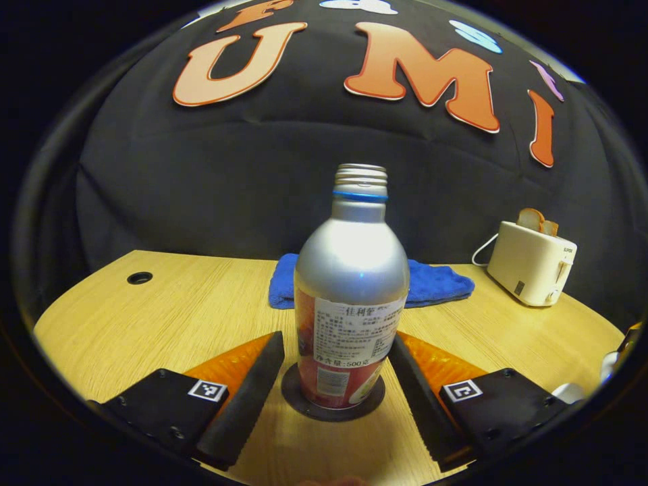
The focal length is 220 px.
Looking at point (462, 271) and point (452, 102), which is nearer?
point (452, 102)

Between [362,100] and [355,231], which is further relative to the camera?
[362,100]

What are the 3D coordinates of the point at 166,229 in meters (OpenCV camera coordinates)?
(-0.360, -0.035, 0.397)

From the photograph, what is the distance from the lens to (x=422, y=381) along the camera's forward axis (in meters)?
0.077

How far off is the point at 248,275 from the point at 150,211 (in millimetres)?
305

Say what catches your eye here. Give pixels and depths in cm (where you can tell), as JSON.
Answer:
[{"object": "water bottle", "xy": [351, 284]}, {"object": "dark coaster", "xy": [332, 414]}, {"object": "white toaster", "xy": [531, 263]}, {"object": "blue towel", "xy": [433, 283], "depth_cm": 31.0}, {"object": "wooden table", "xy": [123, 317]}]

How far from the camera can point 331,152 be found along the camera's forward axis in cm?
35.0

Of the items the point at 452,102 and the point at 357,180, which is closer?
the point at 357,180

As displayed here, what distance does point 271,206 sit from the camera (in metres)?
0.389

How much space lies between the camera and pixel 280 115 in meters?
0.319

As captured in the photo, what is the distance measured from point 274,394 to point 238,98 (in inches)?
19.63

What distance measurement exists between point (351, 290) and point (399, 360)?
2.97 inches

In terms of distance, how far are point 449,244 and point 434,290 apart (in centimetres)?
21.7

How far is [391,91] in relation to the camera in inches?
11.49

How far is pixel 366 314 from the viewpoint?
85 mm

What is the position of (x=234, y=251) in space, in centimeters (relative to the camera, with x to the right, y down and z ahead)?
(-18.8, 2.0, 42.7)

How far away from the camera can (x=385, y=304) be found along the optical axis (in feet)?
0.279

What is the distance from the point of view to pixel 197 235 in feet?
1.338
